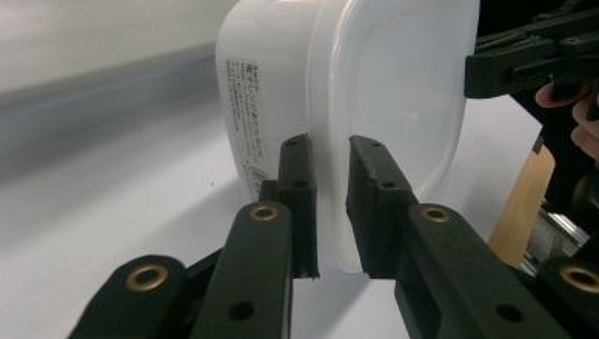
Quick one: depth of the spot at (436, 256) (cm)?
6.2
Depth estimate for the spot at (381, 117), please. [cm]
16.4
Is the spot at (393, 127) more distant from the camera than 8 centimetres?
yep
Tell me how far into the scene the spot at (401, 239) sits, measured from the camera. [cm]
8.2
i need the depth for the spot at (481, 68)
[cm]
17.0
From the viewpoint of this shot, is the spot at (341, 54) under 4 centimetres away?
nope
